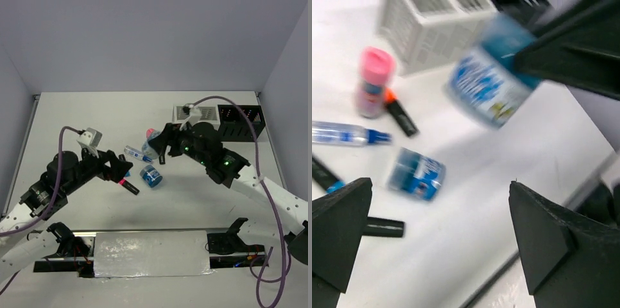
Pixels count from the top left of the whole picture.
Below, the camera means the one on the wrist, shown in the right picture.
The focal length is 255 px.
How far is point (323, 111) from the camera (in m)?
0.408
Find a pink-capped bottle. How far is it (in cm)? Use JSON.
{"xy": [374, 80], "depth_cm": 34.9}
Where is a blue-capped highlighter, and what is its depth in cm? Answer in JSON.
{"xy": [317, 169], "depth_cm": 35.7}
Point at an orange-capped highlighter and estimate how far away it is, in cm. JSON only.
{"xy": [399, 113], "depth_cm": 44.5}
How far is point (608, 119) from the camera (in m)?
0.711
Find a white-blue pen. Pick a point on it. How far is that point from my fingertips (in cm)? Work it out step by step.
Where the fingertips would meet: at (438, 185), depth ≈ 14.9 cm
White-blue pen: at (339, 134), depth ≈ 37.6 cm
Ahead = object depth - fingertip depth = 37.6 - 14.9 = 22.7 cm
Right of the fingertips ≈ -15.7 cm
Down from the fingertips ≈ -5.1 cm
Distance = sqrt(ahead^2 + right^2 + down^2) = sqrt(22.7^2 + (-15.7)^2 + (-5.1)^2) = 28.1 cm
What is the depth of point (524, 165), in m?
0.532
